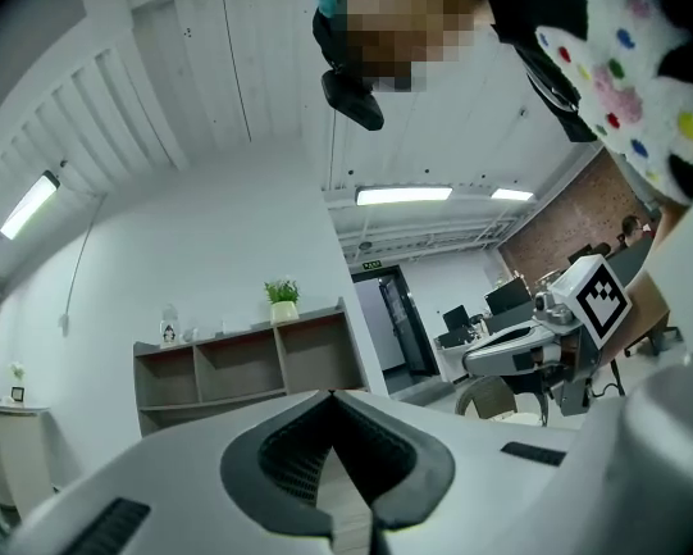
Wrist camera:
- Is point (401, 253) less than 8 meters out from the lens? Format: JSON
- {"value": true}
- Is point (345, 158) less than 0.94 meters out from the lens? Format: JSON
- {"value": false}
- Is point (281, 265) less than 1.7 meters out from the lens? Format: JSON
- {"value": true}
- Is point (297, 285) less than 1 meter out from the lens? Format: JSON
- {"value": true}
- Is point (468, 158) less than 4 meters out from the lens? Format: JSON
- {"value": true}
